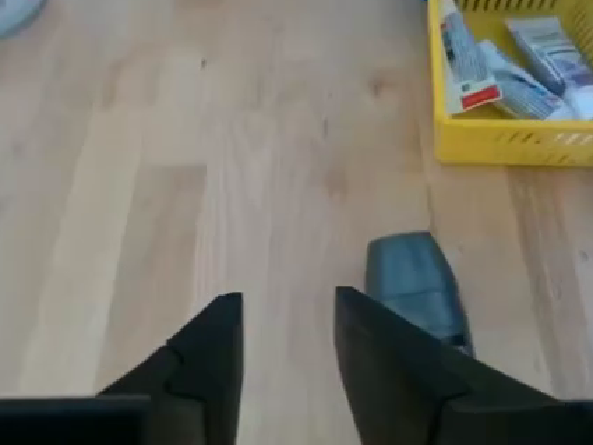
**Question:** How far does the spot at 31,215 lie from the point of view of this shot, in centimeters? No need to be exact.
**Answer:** Close to 29 centimeters.

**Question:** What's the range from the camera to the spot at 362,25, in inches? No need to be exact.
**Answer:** About 14 inches from the camera.

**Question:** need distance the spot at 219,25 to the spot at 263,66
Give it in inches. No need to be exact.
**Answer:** I get 2 inches.

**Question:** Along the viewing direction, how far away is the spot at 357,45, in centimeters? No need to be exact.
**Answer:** It's 34 centimeters away.

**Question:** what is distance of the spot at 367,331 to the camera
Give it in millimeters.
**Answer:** The spot at 367,331 sits about 83 millimeters away.

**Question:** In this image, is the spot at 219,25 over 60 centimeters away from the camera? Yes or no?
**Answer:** no

